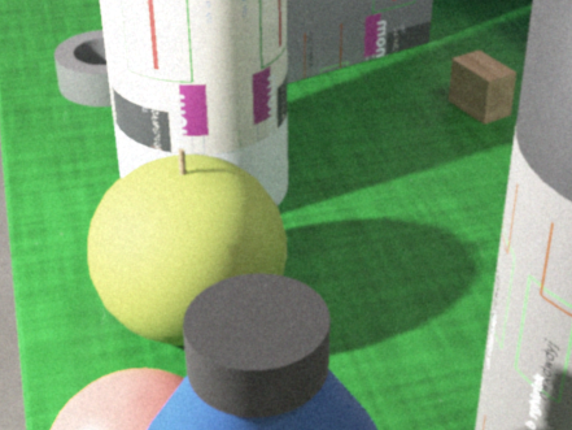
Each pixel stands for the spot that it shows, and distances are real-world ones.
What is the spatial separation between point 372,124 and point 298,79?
59mm

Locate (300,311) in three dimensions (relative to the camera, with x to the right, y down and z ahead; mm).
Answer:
(3, 20, 221)

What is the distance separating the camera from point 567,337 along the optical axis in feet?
0.790

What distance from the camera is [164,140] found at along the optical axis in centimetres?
44.4

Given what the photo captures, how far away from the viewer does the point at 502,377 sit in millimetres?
270

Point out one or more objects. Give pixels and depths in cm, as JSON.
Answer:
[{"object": "block", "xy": [481, 86], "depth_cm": 53.5}]

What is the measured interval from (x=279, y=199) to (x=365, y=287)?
0.071 meters

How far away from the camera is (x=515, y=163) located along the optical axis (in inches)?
9.66

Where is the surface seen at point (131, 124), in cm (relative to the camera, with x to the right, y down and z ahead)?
(-6.4, -3.8, 45.0)

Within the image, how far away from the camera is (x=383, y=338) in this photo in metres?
0.411

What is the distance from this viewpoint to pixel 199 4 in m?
0.406

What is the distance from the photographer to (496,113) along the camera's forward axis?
0.544m

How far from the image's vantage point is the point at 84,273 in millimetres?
446
